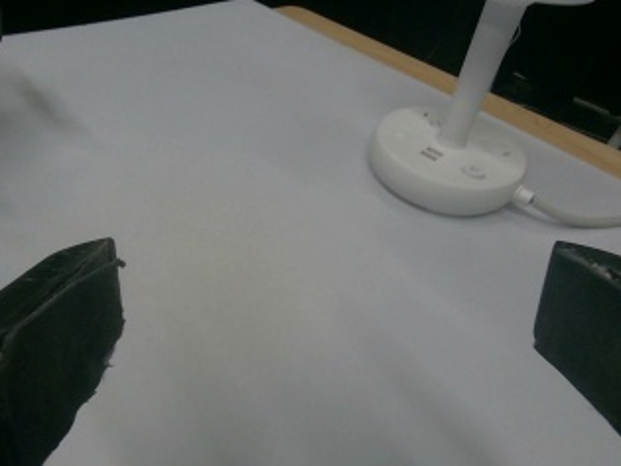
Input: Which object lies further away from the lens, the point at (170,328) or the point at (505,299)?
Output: The point at (505,299) is the more distant one.
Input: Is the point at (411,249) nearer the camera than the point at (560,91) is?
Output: Yes
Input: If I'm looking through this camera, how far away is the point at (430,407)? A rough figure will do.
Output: Looks like 8 inches.
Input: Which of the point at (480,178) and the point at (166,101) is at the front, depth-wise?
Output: Pretty sure it's the point at (480,178).
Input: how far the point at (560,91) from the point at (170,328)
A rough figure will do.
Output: Somewhere around 87 inches.
